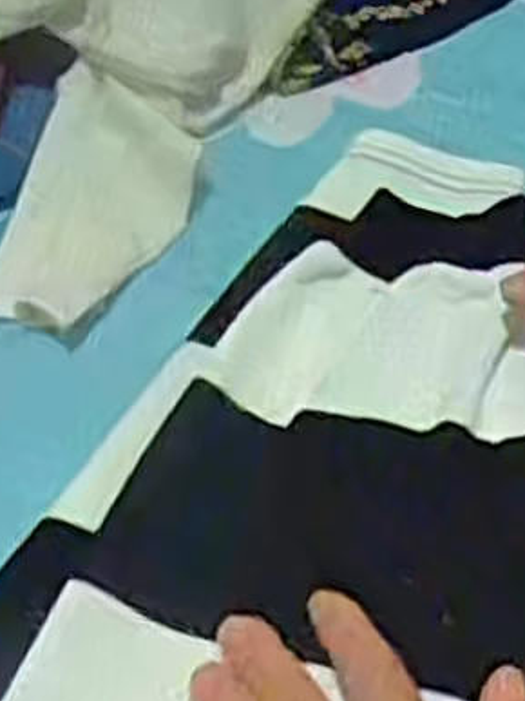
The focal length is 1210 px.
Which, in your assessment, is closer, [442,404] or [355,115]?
[442,404]

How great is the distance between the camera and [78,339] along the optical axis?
56.7 cm

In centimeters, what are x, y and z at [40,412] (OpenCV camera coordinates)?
(-9.8, 2.6, 54.9)

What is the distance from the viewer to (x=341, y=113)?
25.68 inches

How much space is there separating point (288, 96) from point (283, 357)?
0.222 meters

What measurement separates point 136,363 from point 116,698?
156mm

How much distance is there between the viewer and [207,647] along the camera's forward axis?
44.4 centimetres

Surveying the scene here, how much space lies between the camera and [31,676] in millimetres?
443

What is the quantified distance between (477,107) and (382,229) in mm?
116

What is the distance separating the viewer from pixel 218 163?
62.9 cm

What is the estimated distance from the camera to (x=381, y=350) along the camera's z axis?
50.2cm

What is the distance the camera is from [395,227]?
0.564 m

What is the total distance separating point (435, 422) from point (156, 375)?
13.5 centimetres

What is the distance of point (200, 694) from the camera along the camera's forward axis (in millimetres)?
435

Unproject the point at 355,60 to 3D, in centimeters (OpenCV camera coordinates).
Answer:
(5.5, -17.0, 69.6)

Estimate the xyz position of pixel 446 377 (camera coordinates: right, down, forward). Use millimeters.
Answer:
(73, 10, 480)

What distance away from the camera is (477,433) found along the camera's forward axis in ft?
1.524

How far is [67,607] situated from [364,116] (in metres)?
0.308

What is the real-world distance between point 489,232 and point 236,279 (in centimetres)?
12.2
